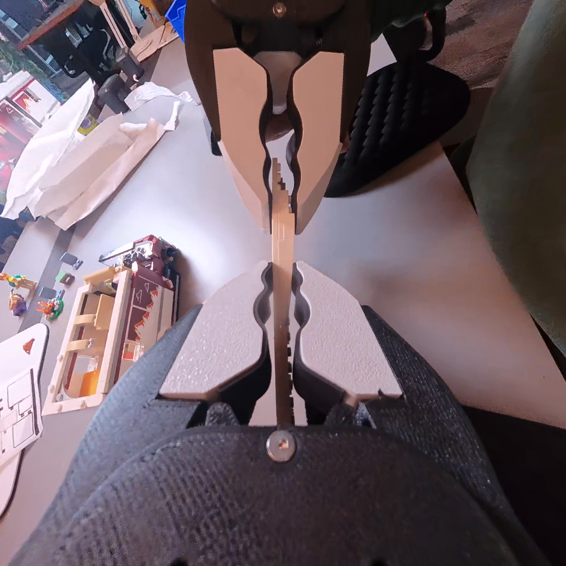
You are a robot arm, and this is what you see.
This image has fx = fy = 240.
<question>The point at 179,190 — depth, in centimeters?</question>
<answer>The distance from the camera to the point at 179,190 is 36.2 cm.</answer>
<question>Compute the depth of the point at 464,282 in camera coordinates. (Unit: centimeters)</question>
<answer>The distance between the lens and the point at 464,282 is 17.9 cm.</answer>
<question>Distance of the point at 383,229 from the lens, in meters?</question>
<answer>The camera sees the point at 383,229 at a depth of 0.220 m.</answer>
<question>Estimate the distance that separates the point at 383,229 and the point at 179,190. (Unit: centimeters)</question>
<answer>The estimated distance from the point at 179,190 to the point at 383,229 is 30.3 cm.</answer>
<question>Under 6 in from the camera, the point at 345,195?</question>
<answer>no</answer>
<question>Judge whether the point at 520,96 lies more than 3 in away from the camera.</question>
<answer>yes</answer>
